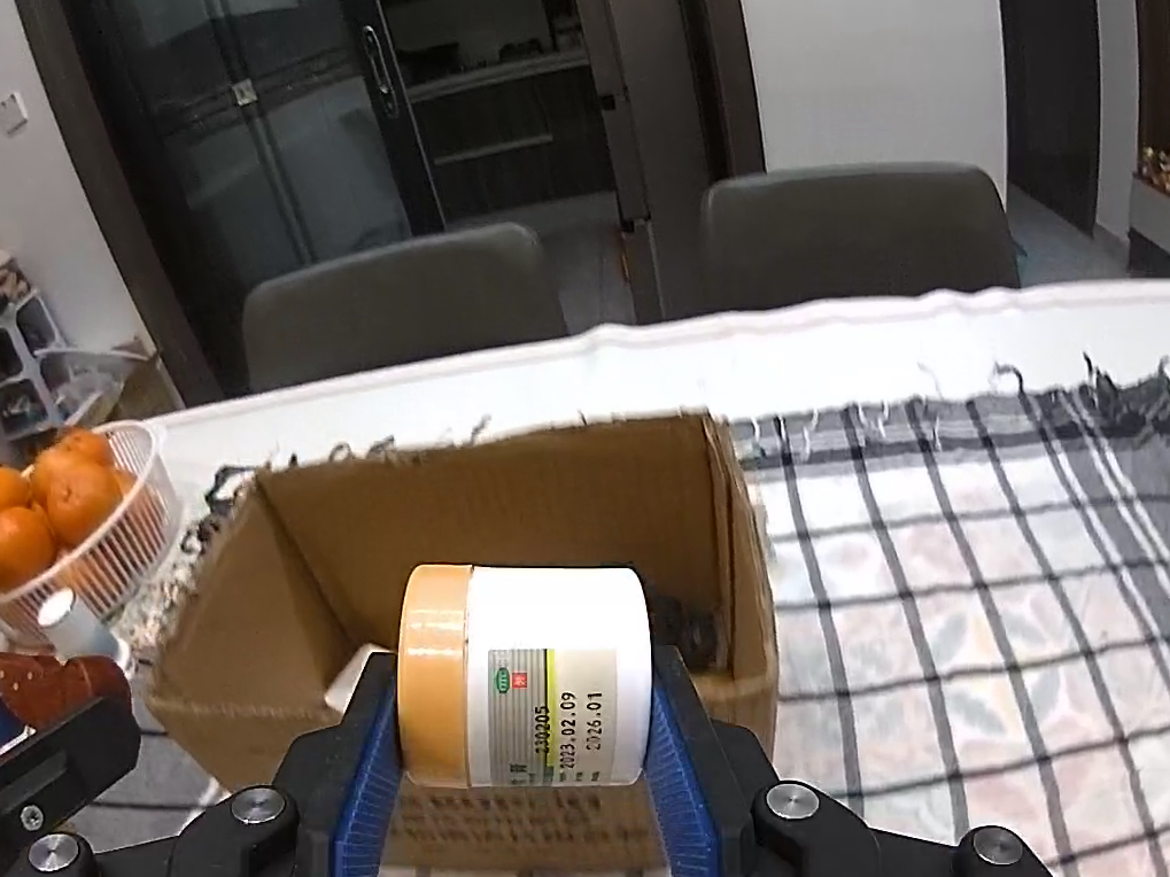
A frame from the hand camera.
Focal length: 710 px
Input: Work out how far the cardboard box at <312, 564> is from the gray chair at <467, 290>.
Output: Roughly 41.8 cm.
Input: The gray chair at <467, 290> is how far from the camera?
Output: Roughly 71.2 cm.
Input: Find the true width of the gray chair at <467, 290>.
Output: Roughly 12.7 cm.
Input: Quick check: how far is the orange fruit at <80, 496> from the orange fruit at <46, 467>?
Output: Roughly 7.6 cm.
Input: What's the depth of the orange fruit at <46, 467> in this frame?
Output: Roughly 52.0 cm.
